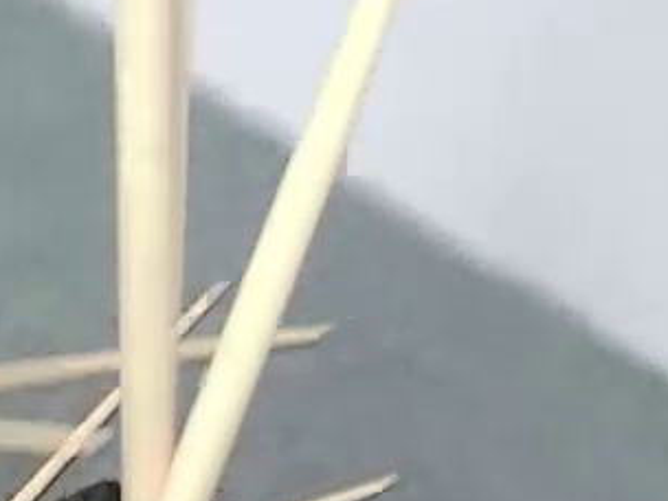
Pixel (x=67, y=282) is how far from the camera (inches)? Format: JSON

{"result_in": 15.7}

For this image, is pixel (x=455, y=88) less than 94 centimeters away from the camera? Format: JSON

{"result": true}

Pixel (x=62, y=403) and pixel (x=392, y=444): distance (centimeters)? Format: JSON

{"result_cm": 13.9}

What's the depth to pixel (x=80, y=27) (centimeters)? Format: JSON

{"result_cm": 48.8}

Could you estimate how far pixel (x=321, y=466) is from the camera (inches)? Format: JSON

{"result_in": 15.5}

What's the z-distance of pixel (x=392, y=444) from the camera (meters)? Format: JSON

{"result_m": 0.414}

